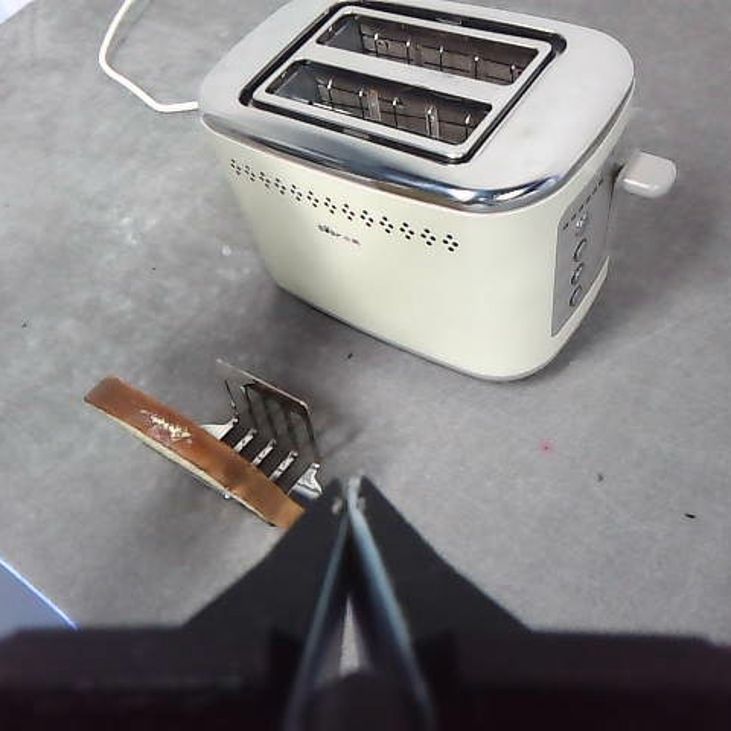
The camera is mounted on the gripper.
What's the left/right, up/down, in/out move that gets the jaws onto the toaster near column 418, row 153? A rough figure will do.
The displacement from the fingertips to the toaster near column 418, row 153 in the end-effector frame is 35 mm to the right, 45 mm up and 269 mm forward.
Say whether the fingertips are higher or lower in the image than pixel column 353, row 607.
The fingertips are higher in the image.
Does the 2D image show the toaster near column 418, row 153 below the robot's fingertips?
No.
